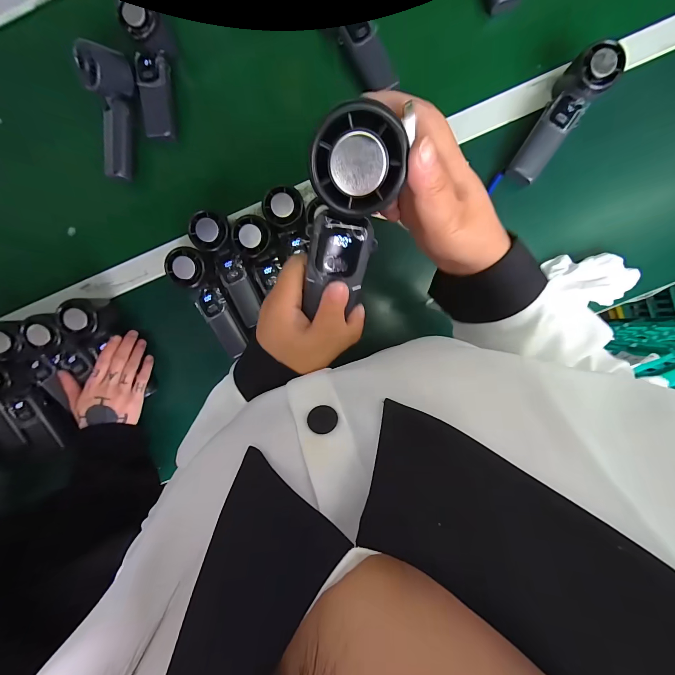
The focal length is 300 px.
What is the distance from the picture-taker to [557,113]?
0.388 metres

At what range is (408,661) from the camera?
0.113m

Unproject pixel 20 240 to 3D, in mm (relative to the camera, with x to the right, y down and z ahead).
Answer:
(-682, -208, 646)

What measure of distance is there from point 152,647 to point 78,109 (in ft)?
3.158

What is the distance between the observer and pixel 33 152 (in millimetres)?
630

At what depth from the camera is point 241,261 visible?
1.378 ft

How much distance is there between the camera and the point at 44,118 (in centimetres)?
62.3

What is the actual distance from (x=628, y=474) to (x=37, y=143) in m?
1.016

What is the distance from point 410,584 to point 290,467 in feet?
0.249

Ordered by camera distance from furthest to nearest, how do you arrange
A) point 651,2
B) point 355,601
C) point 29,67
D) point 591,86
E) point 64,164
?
point 64,164 > point 29,67 > point 651,2 > point 591,86 > point 355,601

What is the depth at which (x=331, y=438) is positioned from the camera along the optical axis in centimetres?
18.0

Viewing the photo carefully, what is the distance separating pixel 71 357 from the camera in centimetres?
43.5

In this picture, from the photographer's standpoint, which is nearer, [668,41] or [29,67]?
[668,41]

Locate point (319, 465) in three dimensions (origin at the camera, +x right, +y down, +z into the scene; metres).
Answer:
(-0.010, 0.071, 0.167)

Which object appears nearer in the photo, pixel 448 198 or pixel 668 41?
pixel 448 198

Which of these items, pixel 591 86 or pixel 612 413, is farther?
pixel 591 86

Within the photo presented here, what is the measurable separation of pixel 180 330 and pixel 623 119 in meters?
0.785

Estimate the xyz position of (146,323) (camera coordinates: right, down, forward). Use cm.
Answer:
(-29.2, -2.2, 45.9)

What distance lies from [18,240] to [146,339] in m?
0.477

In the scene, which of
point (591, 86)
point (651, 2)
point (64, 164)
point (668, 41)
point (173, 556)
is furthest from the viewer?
point (64, 164)

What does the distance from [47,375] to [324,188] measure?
0.522 meters

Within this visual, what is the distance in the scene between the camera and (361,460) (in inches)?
6.83

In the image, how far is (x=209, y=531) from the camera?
0.516 ft
